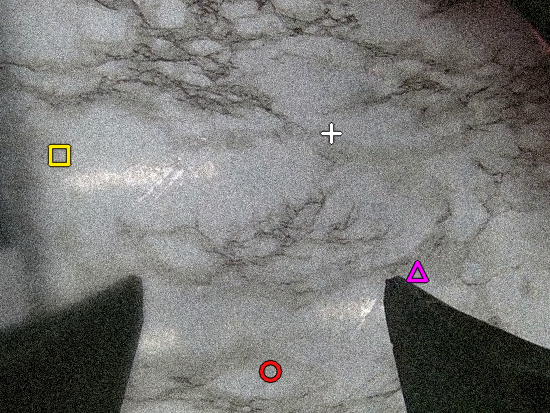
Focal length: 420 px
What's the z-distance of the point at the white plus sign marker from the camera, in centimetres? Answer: 31.4 cm
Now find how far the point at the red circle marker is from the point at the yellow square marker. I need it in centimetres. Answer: 21.2 cm
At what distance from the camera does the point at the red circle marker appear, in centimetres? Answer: 30.7 cm
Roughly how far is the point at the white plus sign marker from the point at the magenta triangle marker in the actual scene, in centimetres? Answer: 12.6 cm
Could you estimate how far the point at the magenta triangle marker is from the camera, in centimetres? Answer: 32.5 cm
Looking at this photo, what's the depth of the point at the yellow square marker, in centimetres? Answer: 28.5 cm
